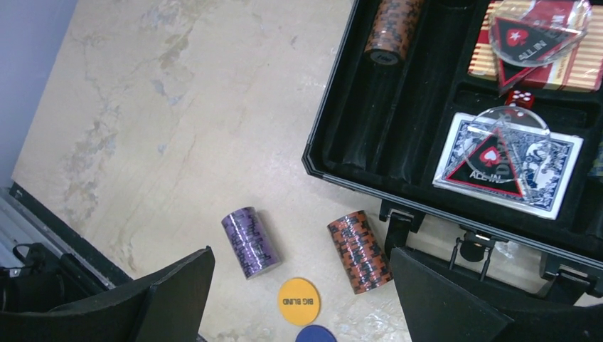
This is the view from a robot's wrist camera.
Give me the range from the camera to the red deck at (569, 71). Report lengths in millimeters. Just the number.
235
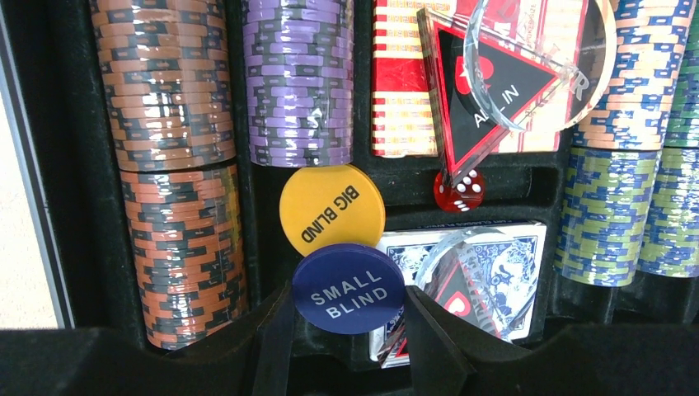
Give me the range from the camera to the blue button at (346, 285). Report lengths in millimeters. Just the number.
144
